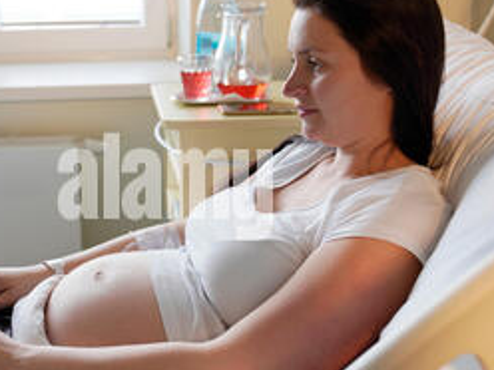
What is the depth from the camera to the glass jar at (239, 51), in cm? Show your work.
Opposite edges: (242, 2), (242, 99)
Physical size across the view ≈ 20.7 cm
Size in the image = 99 - 2 = 97 px
Focal length ≈ 810 px
Distance = focal length * physical size / size in the image = 810 * 20.7 / 97 = 172.9 cm
